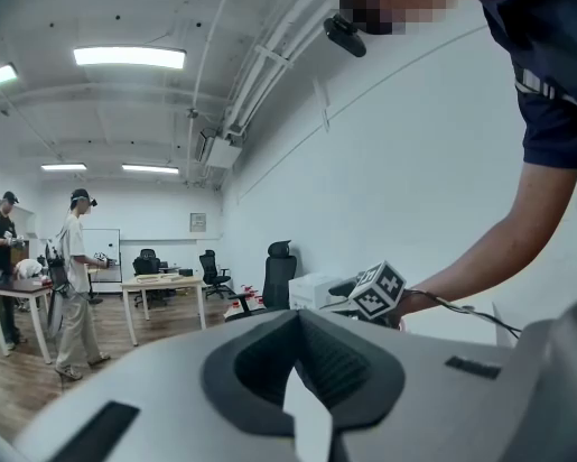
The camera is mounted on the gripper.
<question>distance camera the spot at (194, 181)
(in m) Roughly is fine. Digits only.</question>
<answer>4.4</answer>
<question>Along the viewing direction, how far away is the spot at (204, 209)? (in m) Roughly is fine. Digits only.</question>
<answer>4.7</answer>
<question>Relative to the camera, is the spot at (176, 262) nearer than the spot at (269, 294)? Write 1 for yes and 0 for no.</question>
<answer>0</answer>
<question>Between the spot at (276, 197) and the spot at (206, 168), which is further from where the shot was taken?</question>
<answer>spot at (206, 168)</answer>
<question>camera to the spot at (360, 186) distance pls
(in m) Roughly is fine. Digits only.</question>
<answer>1.1</answer>
<question>need distance the spot at (269, 294) to the spot at (360, 186)
(in m) Roughly is fine. Digits only.</question>
<answer>1.3</answer>
<question>Please estimate how far the spot at (276, 197) lies from the spot at (204, 209). (in m) Roughly is fine. Digits only.</question>
<answer>3.5</answer>
